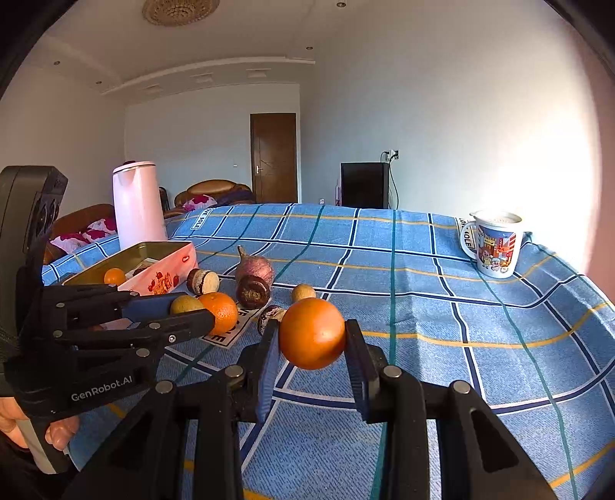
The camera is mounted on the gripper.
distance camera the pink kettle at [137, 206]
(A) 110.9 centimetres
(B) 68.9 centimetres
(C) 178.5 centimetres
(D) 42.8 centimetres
D
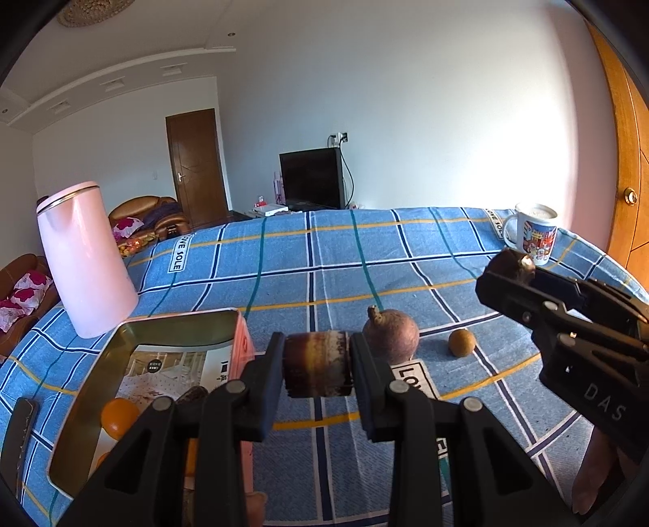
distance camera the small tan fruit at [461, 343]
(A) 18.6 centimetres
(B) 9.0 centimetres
A
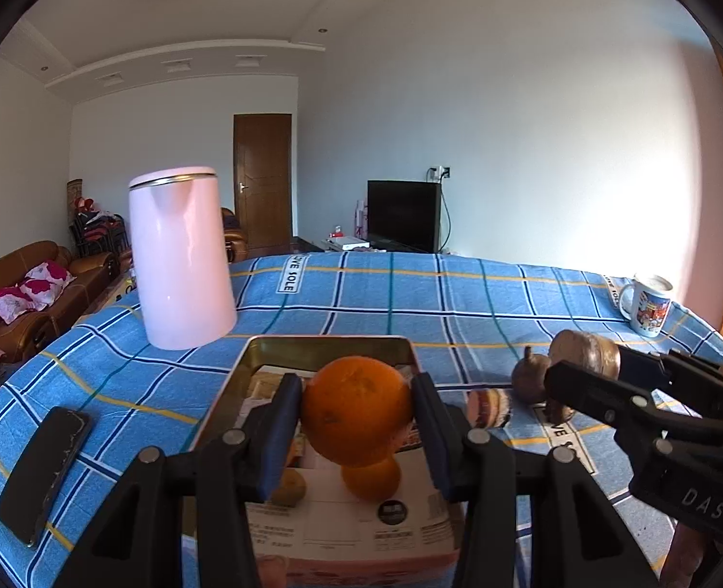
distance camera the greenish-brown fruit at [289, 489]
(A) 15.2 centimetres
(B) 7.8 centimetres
A
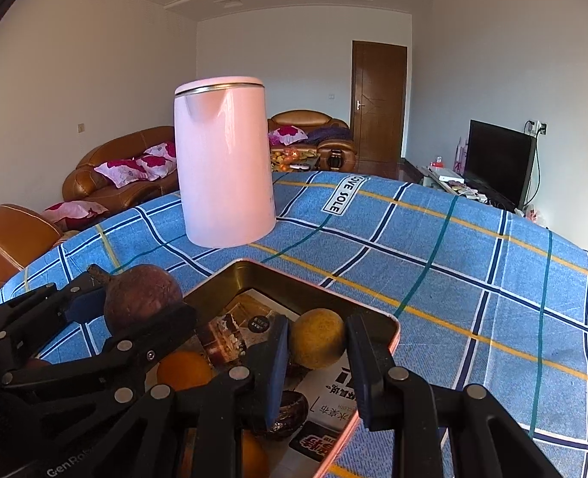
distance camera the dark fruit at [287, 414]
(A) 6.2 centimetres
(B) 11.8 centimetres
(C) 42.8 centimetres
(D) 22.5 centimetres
B
